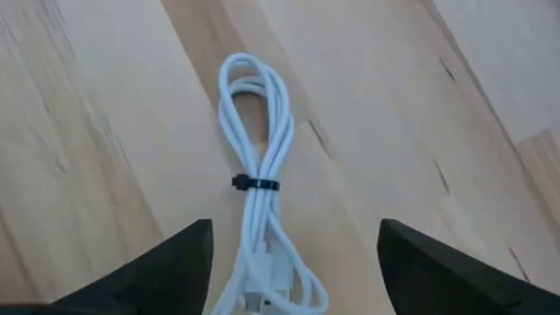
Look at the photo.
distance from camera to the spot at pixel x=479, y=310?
2.5 in.
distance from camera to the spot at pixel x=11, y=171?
5.8 in.
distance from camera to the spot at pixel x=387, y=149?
7.1 in.
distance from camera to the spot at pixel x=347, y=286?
6.4 in.
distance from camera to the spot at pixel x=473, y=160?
7.3 in.
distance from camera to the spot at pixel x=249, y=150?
6.0 in.
